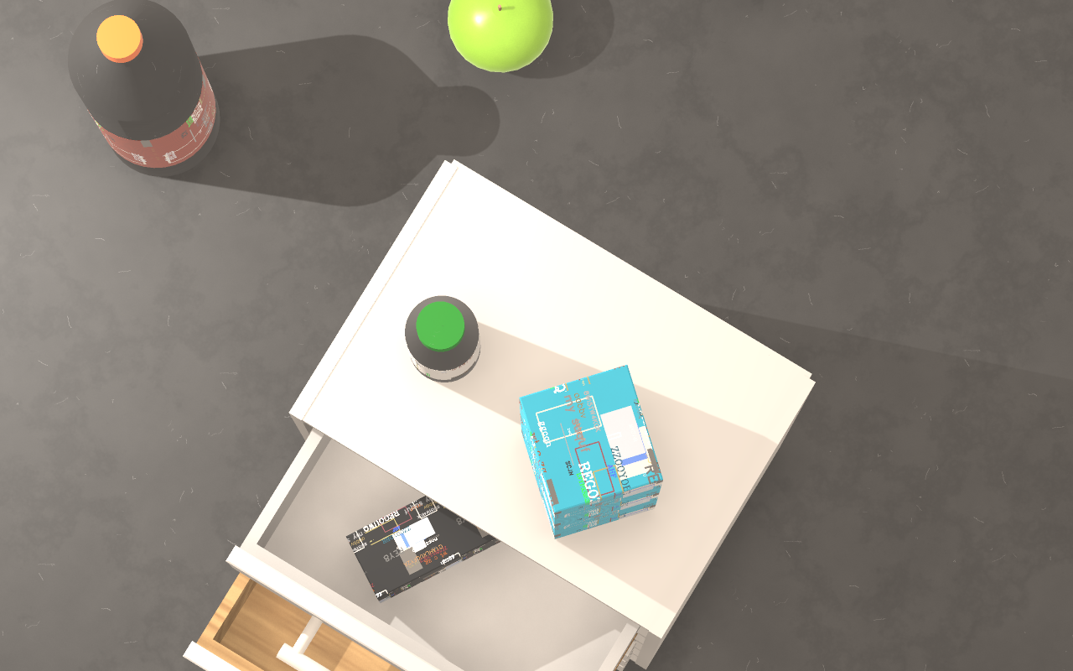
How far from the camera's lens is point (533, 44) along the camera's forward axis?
302.0 cm

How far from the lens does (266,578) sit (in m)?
2.612

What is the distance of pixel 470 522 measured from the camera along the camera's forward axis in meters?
2.605

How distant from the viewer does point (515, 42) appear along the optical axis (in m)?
3.011

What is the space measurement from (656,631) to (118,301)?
2.099 ft

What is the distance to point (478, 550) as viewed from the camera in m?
2.661

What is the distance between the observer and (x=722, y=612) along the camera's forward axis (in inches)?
118.95

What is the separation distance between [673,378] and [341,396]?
0.215m

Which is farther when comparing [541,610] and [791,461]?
[791,461]

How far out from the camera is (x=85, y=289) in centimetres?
305.4

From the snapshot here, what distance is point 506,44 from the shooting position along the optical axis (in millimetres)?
3010

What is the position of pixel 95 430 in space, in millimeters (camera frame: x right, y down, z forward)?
(-331, 71, 3041)

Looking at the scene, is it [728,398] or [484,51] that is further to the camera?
[484,51]

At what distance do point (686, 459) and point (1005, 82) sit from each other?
59.5cm

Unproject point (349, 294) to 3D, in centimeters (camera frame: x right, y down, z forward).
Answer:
(-14.0, -3.1, 305.3)

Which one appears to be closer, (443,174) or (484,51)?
(443,174)

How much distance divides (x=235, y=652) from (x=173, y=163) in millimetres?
437
